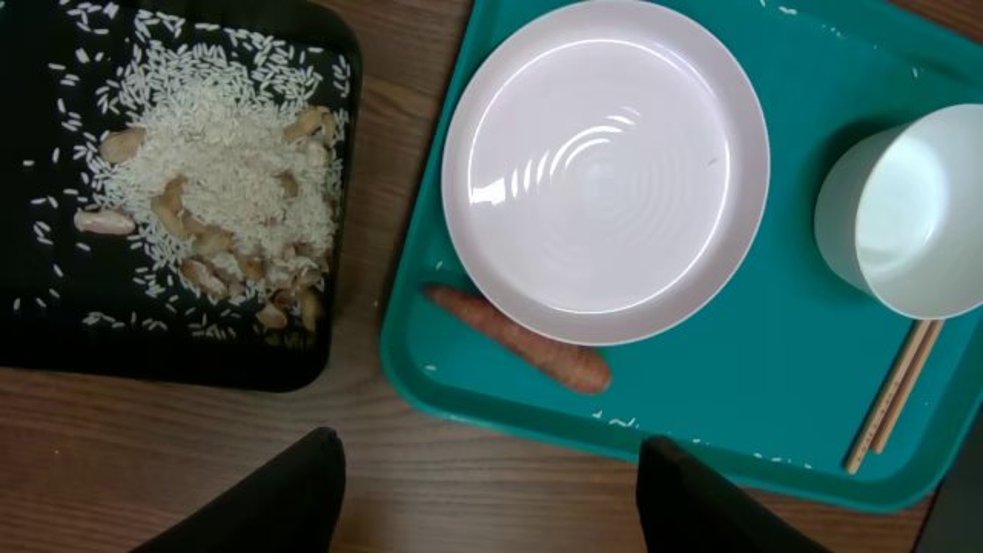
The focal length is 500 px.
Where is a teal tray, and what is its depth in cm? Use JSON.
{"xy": [756, 381], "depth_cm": 33.5}
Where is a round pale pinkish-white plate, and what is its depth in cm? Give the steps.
Pixel: (605, 151)
Edge pixels: (443, 173), (768, 173)
Apparent size = 768 - 443 = 325 px
True size ~ 18.6 cm
Distance from the camera = focal length * true size / apparent size = 500 * 18.6 / 325 = 28.6 cm
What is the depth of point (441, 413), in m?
0.293
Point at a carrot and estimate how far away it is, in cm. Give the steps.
Pixel: (569, 361)
Edge pixels: (424, 289), (608, 381)
Apparent size = sqrt((608 - 424)**2 + (381 - 289)**2) = 206 px
True size ~ 12.1 cm
Distance from the camera = focal length * true size / apparent size = 500 * 12.1 / 206 = 29.4 cm
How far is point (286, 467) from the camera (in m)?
0.075
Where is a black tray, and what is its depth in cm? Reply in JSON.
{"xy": [46, 337], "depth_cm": 26.6}
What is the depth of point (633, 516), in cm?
34.8
